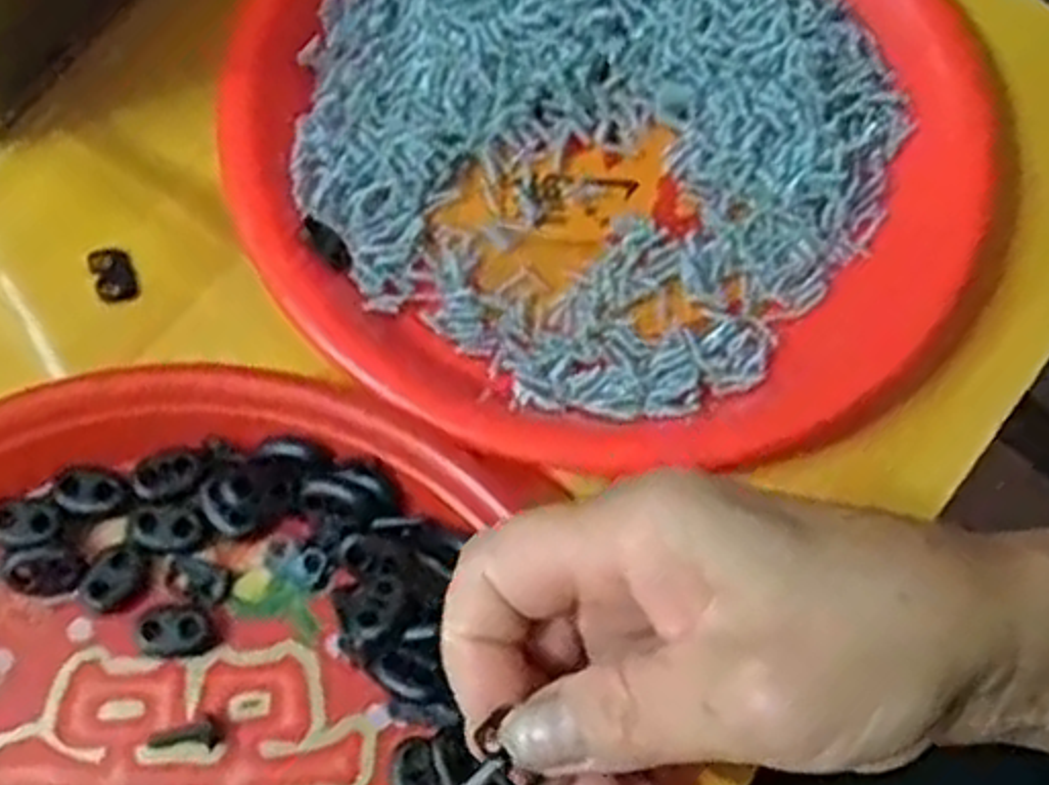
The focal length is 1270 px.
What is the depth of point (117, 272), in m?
0.382
